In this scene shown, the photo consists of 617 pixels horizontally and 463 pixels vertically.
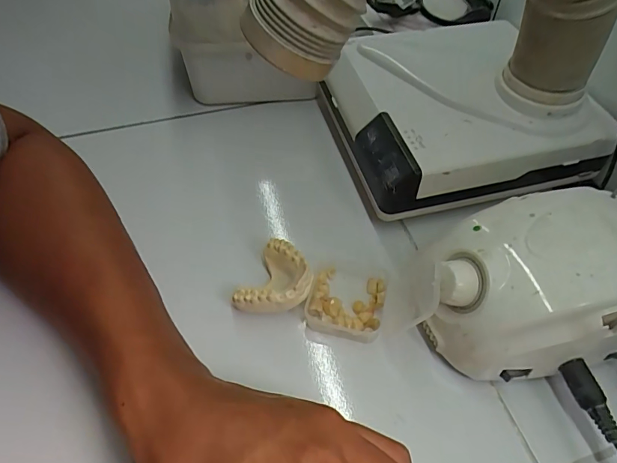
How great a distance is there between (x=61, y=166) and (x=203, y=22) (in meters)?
0.174

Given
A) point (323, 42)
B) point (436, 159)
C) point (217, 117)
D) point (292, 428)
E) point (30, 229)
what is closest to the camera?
point (292, 428)

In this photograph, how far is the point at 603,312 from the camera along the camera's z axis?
0.232 m

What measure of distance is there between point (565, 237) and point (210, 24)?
32.5 cm

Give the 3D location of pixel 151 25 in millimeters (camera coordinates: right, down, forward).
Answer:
(-218, -288, 599)

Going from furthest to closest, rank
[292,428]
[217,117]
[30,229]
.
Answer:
[217,117] > [30,229] > [292,428]

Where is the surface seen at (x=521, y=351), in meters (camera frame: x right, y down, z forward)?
(0.126, 0.071, 0.245)

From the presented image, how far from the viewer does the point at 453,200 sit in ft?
1.102

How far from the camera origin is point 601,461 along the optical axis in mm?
251

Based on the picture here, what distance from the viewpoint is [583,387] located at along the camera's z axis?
0.244 meters

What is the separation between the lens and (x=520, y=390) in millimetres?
276

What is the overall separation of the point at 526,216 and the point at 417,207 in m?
0.087

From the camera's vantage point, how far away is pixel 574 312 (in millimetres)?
233

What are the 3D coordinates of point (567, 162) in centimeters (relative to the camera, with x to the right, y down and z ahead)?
(21.2, -5.6, 33.5)

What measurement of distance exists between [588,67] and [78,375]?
0.413 meters

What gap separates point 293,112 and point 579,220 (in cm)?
30.0

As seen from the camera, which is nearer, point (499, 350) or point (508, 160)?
point (499, 350)

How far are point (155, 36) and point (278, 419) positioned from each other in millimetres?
577

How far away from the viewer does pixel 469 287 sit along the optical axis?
253 mm

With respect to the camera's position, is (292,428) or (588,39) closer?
(292,428)

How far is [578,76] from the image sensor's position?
307mm

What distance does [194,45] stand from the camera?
1.300 feet

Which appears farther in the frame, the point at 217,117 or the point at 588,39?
the point at 217,117
